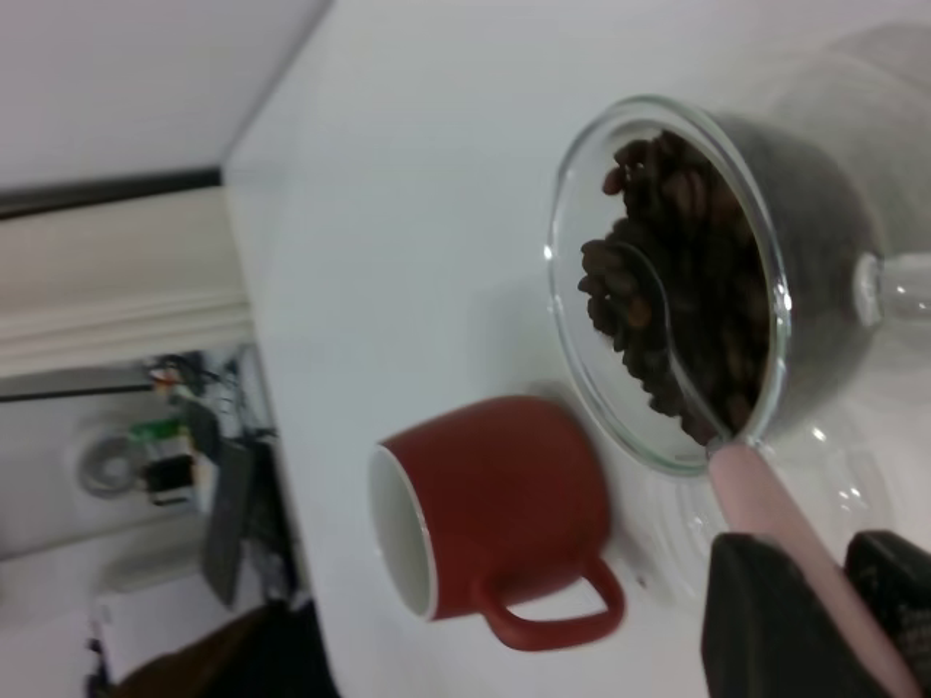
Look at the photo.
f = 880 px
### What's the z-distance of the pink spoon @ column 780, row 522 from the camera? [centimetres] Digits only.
12.8

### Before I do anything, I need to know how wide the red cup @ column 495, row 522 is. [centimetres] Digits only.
11.0

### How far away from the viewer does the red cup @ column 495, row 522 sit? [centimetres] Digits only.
35.6

